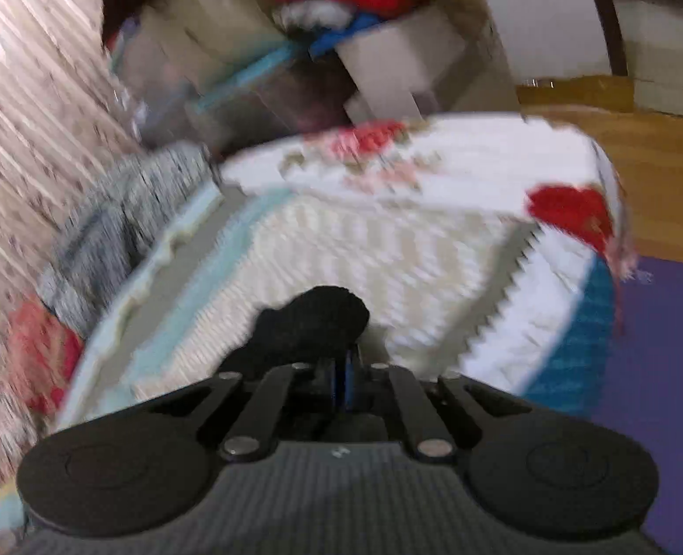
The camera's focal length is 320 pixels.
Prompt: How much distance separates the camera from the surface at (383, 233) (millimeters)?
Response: 233

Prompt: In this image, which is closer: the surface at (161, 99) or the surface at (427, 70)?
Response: surface at (427, 70)

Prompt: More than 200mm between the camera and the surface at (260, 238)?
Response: Yep.

